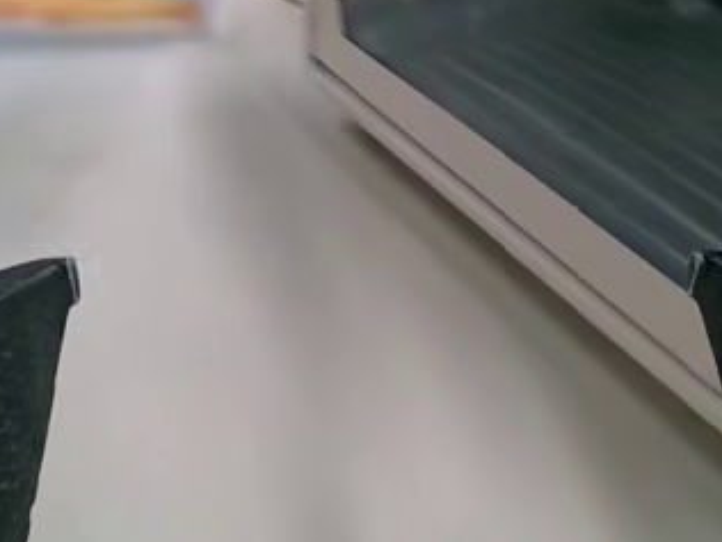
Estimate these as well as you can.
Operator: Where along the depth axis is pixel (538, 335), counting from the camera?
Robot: 276 mm
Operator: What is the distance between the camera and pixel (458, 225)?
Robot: 332 mm
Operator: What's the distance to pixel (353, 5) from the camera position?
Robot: 355 mm
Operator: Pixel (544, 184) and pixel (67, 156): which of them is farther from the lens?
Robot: pixel (67, 156)
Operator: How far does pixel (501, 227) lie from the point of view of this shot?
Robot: 275 mm
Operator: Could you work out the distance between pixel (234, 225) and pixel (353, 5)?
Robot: 103 mm
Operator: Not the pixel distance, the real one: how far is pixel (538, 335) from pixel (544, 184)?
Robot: 48 mm
